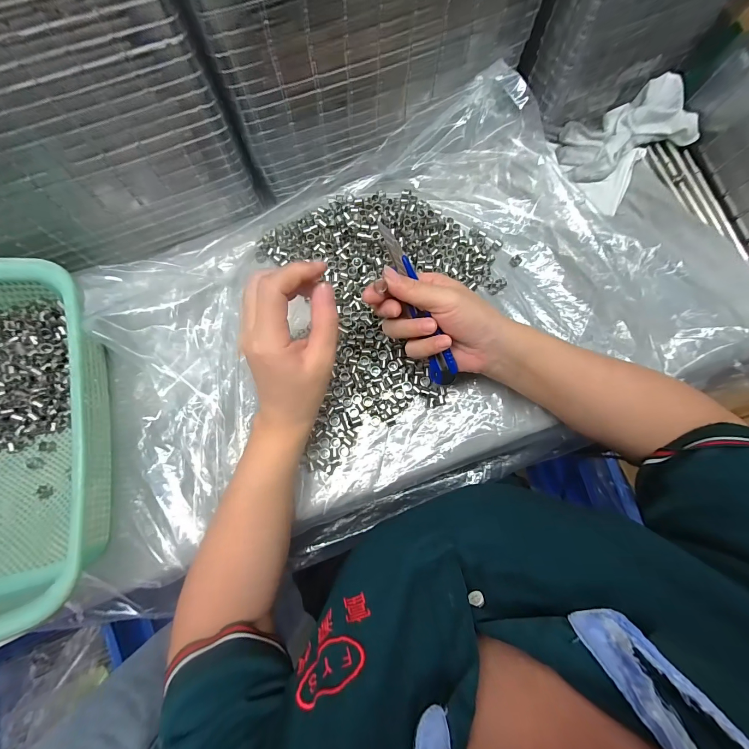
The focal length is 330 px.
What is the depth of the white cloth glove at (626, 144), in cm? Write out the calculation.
Edge pixels: (568, 180), (681, 77)
Actual size ≈ 16.5 cm
Apparent size = √((681 − 568)² + (180 − 77)²) = 153 px
Depth = focal length × actual size / apparent size = 330 × 16.5 / 153 = 35.6 cm
